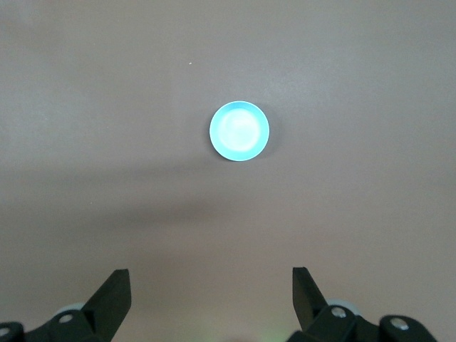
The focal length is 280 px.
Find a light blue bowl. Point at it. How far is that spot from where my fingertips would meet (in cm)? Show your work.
Where the fingertips would meet: at (211, 272), depth ≈ 16.4 cm
Light blue bowl: at (239, 125), depth ≈ 58.8 cm
Ahead = object depth - fingertip depth = 58.8 - 16.4 = 42.4 cm
Right of the fingertips ≈ 3.2 cm
Down from the fingertips ≈ -16.0 cm
Distance = √(ahead² + right² + down²) = √(42.4² + 3.2² + (-16.0)²) = 45.4 cm
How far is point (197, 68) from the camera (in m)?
0.58
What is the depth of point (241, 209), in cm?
63.1
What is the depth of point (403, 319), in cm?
9.5
